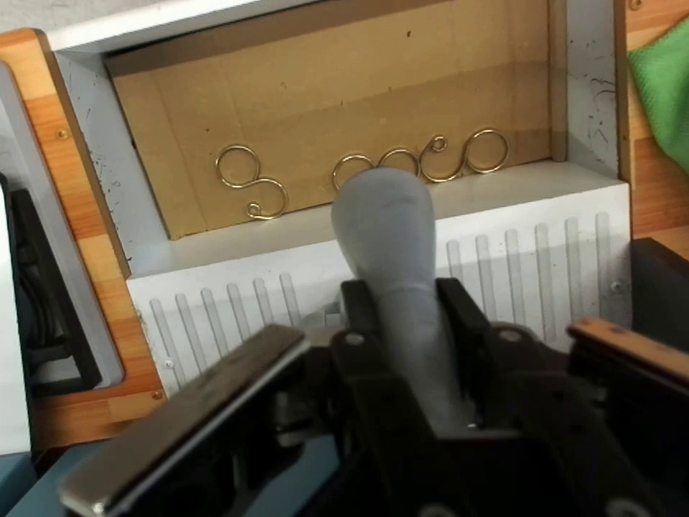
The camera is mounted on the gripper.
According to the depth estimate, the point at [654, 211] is 336 mm from the camera.
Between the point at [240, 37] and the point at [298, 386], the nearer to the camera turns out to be the point at [298, 386].
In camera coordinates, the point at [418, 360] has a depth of 146 mm.
